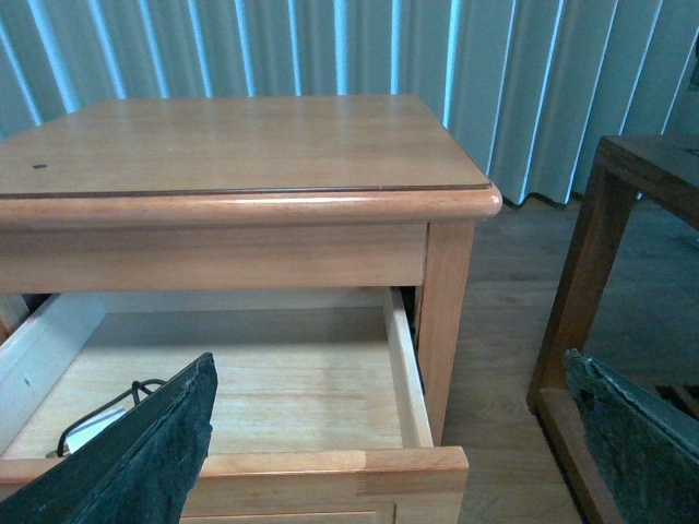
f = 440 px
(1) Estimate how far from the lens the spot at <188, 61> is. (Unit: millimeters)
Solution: 1095 millimeters
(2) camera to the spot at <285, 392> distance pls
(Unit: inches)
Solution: 16.4 inches
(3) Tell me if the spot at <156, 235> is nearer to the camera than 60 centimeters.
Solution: yes
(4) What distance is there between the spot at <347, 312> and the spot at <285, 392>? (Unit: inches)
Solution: 5.3 inches
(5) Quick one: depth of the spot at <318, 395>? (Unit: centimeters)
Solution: 41.2 centimeters
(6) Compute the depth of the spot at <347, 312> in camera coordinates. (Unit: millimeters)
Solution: 518 millimeters
